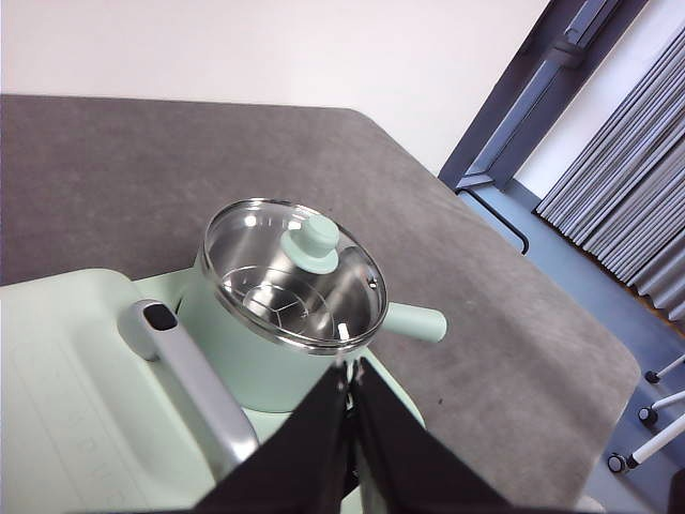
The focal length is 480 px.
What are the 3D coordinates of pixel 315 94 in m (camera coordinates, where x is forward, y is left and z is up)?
(0.997, 0.072, 0.334)

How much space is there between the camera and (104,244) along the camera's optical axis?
50.4 centimetres

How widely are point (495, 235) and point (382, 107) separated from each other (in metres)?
0.440

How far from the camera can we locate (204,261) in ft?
1.142

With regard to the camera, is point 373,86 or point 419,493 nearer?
point 419,493

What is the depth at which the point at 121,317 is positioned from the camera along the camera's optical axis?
34.4cm

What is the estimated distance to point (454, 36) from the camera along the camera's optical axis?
1174 mm

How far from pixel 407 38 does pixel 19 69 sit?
0.748 m

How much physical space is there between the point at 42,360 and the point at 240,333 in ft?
0.393

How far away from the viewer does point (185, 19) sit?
0.686 m

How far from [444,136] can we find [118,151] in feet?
3.591

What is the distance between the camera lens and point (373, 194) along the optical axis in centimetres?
86.0

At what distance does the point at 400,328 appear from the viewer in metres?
0.456

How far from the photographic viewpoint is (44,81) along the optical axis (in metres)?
0.624

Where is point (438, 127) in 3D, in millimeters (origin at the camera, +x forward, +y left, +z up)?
(1453, -262, 387)

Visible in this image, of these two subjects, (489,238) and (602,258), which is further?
(602,258)

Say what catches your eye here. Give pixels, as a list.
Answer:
- steamer (290, 290)
